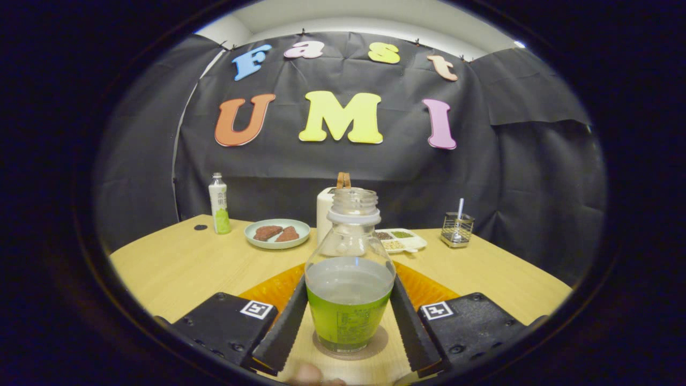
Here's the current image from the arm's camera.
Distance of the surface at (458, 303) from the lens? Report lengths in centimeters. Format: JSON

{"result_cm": 6.1}

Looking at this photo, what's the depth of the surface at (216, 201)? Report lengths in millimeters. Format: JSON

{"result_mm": 403}

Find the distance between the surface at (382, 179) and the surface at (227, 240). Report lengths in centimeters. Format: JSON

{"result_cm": 58.9}

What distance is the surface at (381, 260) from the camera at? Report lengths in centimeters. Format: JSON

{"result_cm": 10.1}

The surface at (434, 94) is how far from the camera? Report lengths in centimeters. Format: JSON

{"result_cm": 63.8}

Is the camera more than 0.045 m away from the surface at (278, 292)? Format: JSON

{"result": true}

